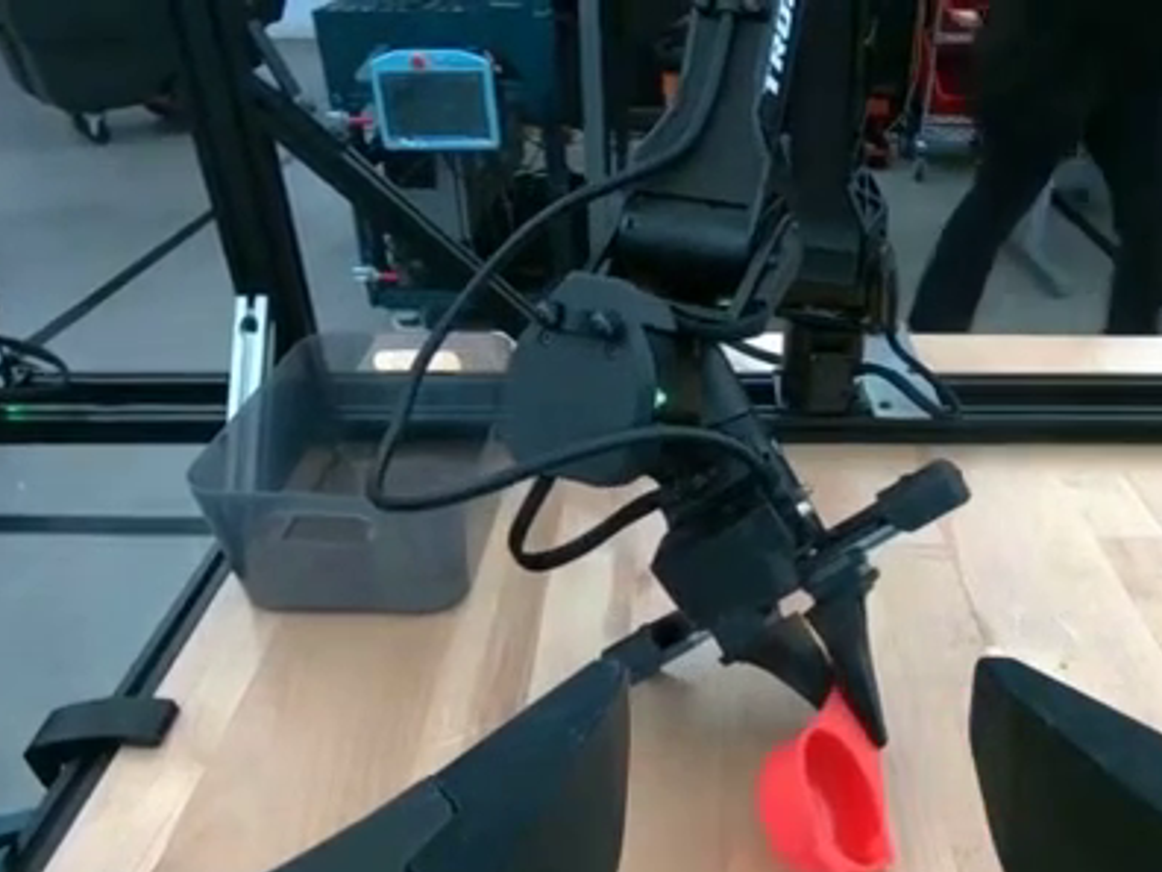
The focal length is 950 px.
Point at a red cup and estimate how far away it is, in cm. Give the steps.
Position in the image: (823, 776)
Opposite edges: (761, 797), (883, 779)
Span in pixels = sqrt((883 - 761)**2 + (797 - 779)**2) = 123 px
Physical span ~ 5.1 cm
Distance = focal length * physical span / span in pixels = 950 * 5.1 / 123 = 39.4 cm
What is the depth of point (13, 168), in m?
4.031
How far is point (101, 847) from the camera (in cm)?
38.4
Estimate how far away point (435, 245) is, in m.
0.574
